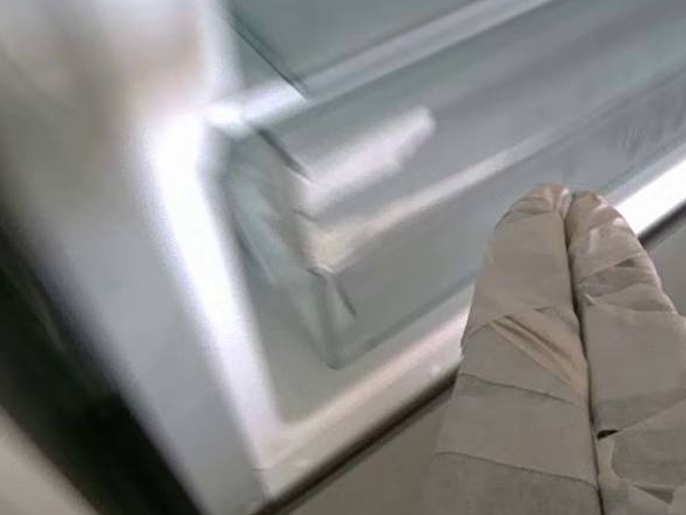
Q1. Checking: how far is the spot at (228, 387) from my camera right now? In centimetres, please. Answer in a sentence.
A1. The spot at (228, 387) has a depth from the camera of 32.5 cm.

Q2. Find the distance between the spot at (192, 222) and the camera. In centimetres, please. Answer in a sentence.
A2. Measured from the camera, the spot at (192, 222) is 25.6 cm away.

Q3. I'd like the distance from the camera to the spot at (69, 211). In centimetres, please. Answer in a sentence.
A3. Along the camera's viewing axis, the spot at (69, 211) is 22.4 cm out.

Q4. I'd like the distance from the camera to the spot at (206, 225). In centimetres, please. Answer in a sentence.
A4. Looking through the camera, the spot at (206, 225) is about 25.9 cm away.

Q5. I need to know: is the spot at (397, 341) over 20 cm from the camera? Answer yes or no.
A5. Yes.

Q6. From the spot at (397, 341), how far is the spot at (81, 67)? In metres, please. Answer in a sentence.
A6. Going straight from the spot at (397, 341) to the spot at (81, 67) covers 0.225 m.

